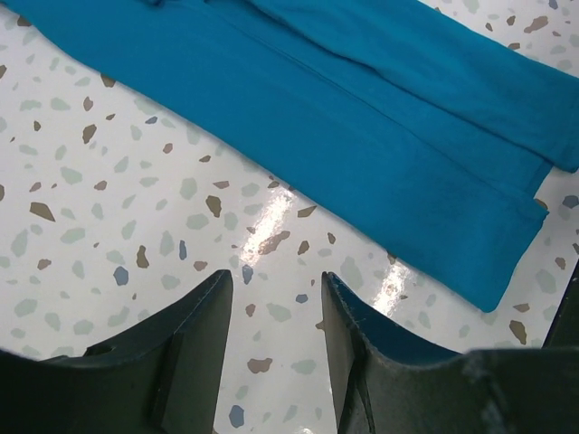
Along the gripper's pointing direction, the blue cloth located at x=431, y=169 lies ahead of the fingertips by 16.2 centimetres.
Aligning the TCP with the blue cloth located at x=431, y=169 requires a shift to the right.
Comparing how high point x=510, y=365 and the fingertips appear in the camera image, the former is lower.
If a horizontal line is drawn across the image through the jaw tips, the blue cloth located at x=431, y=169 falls above it.
